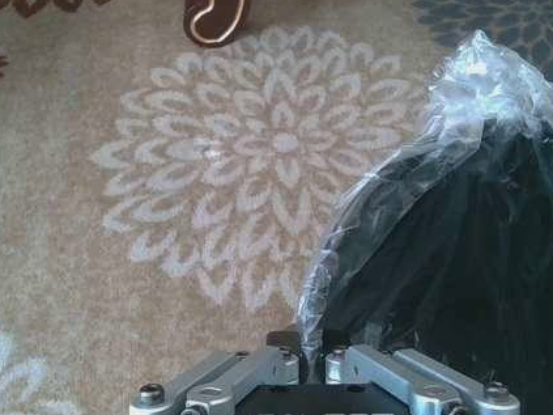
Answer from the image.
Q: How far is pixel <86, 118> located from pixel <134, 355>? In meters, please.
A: 0.323 meters
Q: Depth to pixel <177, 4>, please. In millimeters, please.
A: 792 millimeters
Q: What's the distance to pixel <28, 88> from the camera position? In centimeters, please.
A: 68.5 centimeters
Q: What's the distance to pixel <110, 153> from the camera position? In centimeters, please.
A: 62.2 centimeters
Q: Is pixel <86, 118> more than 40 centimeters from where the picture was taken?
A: Yes
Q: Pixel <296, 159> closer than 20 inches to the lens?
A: No
